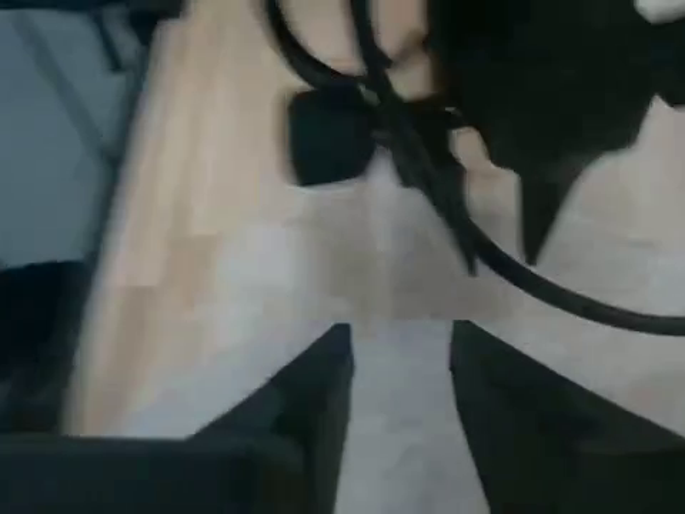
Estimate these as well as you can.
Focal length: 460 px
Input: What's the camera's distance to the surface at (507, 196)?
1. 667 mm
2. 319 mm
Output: 2
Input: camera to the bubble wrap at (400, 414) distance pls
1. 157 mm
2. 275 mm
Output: 2
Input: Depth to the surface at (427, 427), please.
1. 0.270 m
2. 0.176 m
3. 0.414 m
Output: 1
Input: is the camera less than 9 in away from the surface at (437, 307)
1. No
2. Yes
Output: 1
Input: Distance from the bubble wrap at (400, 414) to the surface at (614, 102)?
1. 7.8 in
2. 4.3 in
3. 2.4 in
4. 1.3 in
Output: 1
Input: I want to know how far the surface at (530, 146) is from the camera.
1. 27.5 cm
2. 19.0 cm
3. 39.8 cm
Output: 2
